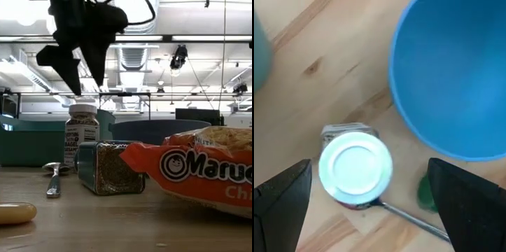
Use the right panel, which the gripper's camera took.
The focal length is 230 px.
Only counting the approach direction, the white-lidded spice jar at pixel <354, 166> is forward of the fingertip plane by 2.3 centimeters.
